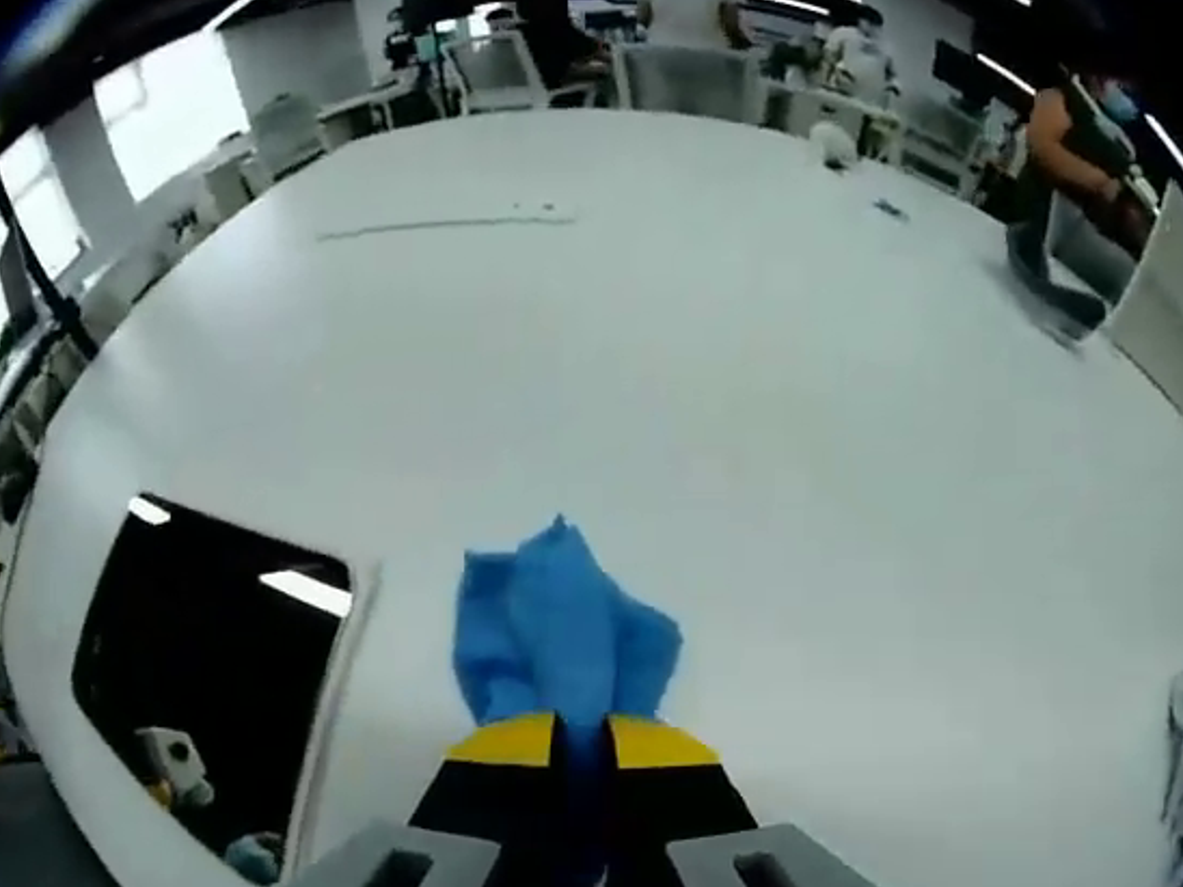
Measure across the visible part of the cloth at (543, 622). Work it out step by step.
Real size ≈ 6.9 cm
Opposite edges: (458, 613), (681, 639)
Apparent size = √((681 − 458)² + (639 − 613)²) = 225 px
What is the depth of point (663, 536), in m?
0.186
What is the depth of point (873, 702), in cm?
14.2
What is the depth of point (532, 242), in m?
0.320
